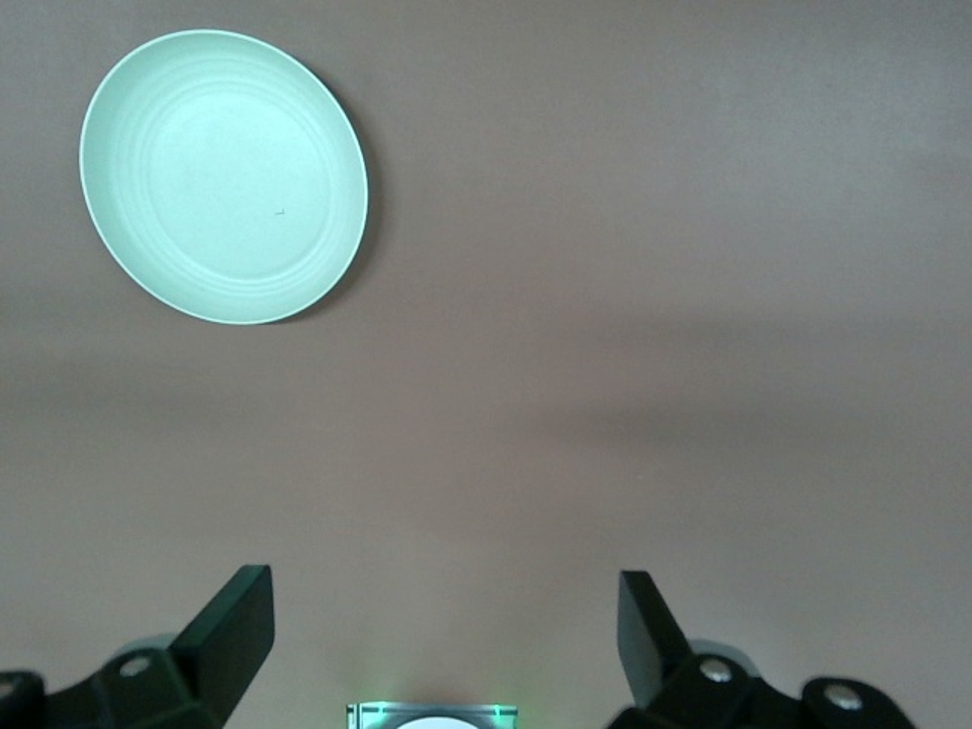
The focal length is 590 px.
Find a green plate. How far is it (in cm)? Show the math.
Pixel: (222, 175)
Opposite edges: (122, 268), (324, 86)
Apparent size = √((324 - 122)² + (268 - 86)²) = 272 px
Physical size ≈ 22.7 cm
Distance = focal length · physical size / apparent size = 590 · 22.7 / 272 = 49.2 cm
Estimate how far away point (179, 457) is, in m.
0.563
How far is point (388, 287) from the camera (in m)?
0.519
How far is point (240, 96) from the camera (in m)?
0.467
